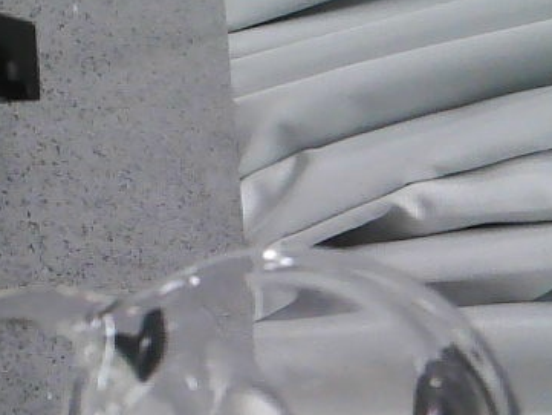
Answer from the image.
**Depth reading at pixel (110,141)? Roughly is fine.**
about 434 mm

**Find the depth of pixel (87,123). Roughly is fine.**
about 416 mm

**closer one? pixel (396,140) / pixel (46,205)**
pixel (46,205)

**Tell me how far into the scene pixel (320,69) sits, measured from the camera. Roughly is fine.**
about 571 mm

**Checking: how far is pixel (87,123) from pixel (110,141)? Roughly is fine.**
about 22 mm

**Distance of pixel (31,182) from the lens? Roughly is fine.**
about 367 mm

